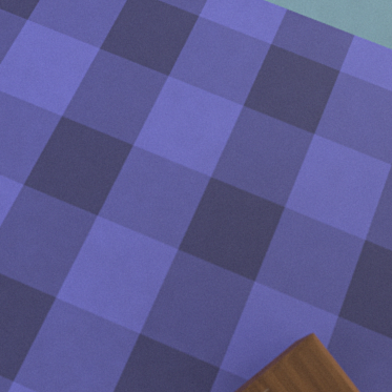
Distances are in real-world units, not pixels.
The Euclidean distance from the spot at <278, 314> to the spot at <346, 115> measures 0.071 m.
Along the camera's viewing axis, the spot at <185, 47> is 0.216 m out.
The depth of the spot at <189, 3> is 0.221 m.
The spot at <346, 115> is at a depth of 0.207 m.
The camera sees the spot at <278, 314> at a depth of 0.189 m.
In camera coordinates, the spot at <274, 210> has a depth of 0.199 m.
